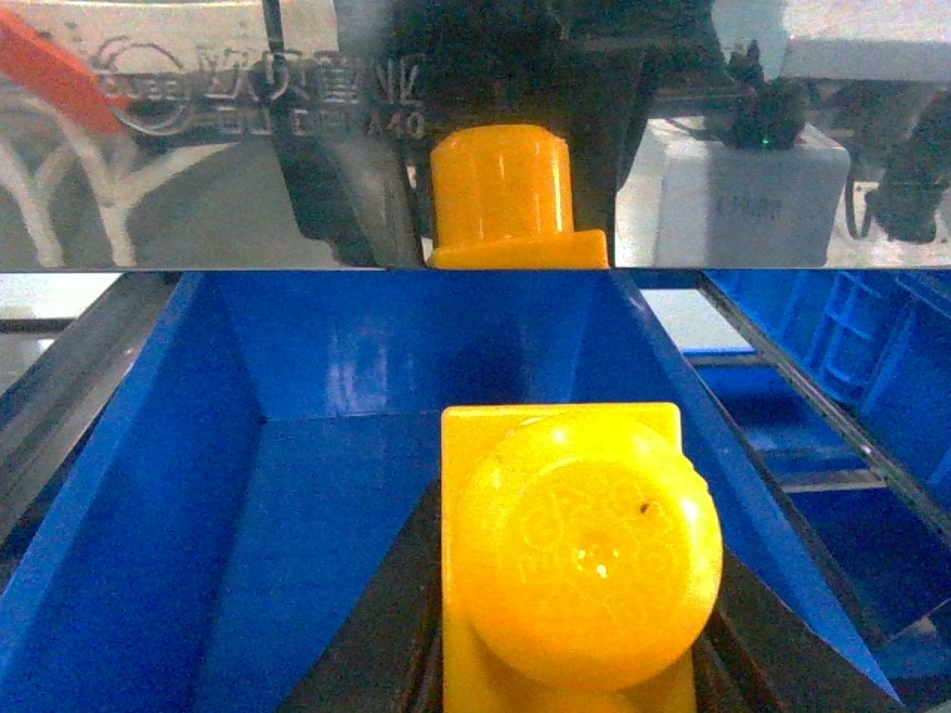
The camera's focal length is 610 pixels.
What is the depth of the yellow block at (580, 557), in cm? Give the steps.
Physical size ≈ 3.1 cm
Edge pixels: (442, 557), (722, 557)
Size in the image = 722 − 442 = 280 px
Distance from the camera = focal length × physical size / size in the image = 610 × 3.1 / 280 = 6.8 cm
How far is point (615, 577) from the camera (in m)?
0.061
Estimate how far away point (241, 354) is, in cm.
53.0
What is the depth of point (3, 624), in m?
0.239
